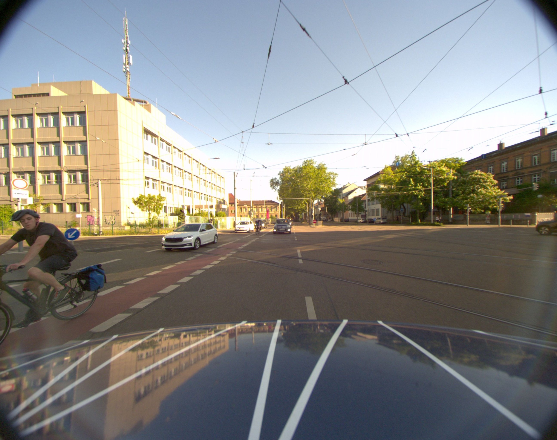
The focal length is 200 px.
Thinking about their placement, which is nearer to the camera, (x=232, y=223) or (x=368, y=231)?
(x=368, y=231)

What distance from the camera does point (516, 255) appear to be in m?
7.72

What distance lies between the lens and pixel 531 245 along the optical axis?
9739mm

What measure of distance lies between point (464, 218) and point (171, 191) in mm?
59320

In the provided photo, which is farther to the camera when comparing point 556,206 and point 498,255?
point 556,206

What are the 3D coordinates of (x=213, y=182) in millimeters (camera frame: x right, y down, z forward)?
(-23746, -13958, 69709)

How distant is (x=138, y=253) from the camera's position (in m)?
10.2

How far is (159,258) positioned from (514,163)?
6503 cm

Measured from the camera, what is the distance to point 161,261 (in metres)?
8.32

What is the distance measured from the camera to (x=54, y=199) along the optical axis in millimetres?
31757

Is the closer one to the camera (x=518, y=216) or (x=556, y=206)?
(x=518, y=216)

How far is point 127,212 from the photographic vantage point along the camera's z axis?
3259 centimetres

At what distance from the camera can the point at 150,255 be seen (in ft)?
31.1

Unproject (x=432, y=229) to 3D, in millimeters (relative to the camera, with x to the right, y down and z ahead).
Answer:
(17298, 795, 22134)

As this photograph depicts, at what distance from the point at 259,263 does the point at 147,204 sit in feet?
77.5

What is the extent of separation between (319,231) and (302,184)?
91.1 feet

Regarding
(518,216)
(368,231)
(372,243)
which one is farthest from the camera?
(518,216)

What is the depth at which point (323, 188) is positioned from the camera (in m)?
46.3

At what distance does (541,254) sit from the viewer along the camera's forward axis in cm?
764

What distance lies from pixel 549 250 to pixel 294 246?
436 inches

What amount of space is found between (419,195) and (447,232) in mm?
21227

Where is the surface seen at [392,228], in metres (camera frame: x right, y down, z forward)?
(14.65, 0.78, 25.47)

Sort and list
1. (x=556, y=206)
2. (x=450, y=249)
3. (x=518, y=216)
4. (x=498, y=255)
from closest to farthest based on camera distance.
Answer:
(x=498, y=255), (x=450, y=249), (x=518, y=216), (x=556, y=206)
